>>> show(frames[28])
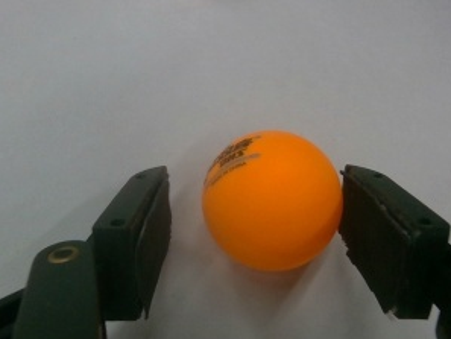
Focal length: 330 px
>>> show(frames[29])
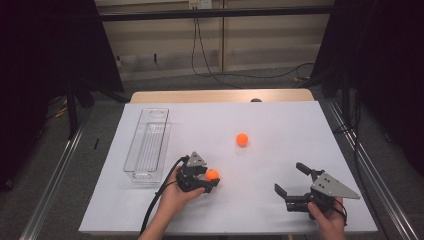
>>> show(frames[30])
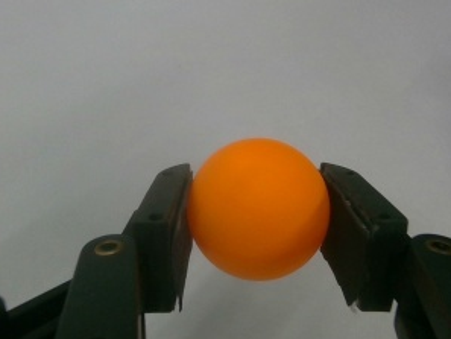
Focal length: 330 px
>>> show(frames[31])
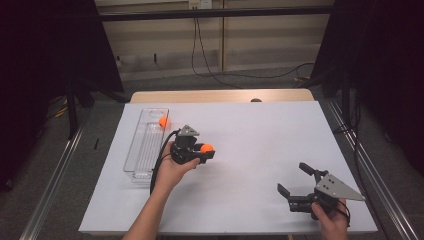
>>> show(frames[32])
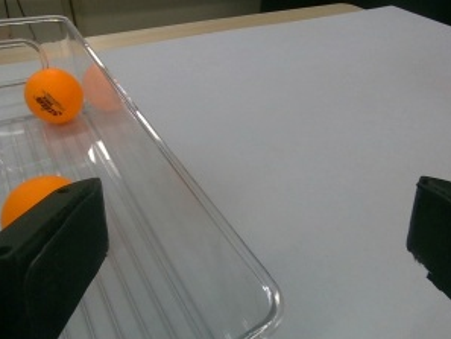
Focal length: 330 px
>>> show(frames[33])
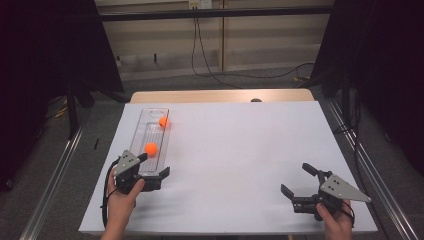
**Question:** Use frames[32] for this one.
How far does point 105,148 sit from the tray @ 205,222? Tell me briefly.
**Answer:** Approximately 3.9 in.

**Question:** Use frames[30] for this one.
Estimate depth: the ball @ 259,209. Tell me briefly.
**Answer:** Its depth is about 2.8 in.

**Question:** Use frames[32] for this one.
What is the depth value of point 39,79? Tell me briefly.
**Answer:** It's about 9.1 in away.

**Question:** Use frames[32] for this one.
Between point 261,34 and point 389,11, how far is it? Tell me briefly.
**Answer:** Roughly 11.1 in.

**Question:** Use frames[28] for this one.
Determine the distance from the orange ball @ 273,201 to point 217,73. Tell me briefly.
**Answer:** They're about 3.7 in apart.

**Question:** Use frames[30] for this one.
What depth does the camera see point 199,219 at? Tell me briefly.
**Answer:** 3.3 in or so.

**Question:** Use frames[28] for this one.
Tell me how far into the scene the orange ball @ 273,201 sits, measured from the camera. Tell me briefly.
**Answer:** Roughly 2.8 in.

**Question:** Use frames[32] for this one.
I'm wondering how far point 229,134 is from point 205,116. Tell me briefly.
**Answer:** I get 1.2 in.

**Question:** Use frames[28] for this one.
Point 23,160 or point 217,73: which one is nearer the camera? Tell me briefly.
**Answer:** Closer: point 23,160

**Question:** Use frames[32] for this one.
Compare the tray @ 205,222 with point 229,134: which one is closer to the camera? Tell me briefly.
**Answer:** The tray @ 205,222 is the nearer one.

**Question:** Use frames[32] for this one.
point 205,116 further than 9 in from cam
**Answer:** Yep.

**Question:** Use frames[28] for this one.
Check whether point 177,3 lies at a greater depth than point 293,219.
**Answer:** Yep.

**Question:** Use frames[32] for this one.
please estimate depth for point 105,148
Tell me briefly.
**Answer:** I'd say 9.6 in.

